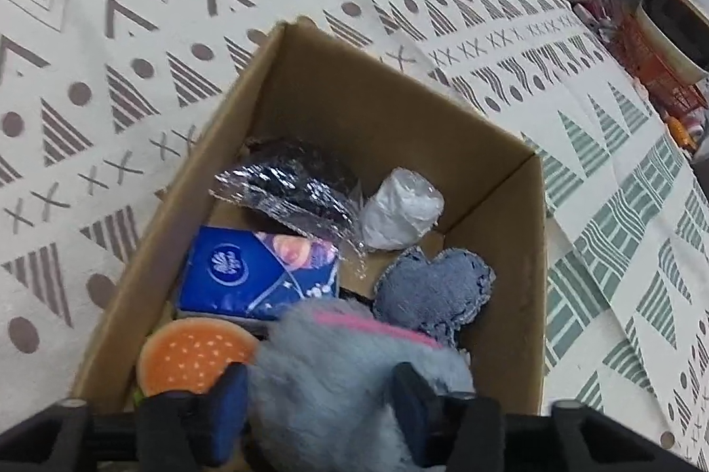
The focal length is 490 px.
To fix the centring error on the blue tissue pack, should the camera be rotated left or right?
Left.
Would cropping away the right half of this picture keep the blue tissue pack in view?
Yes.
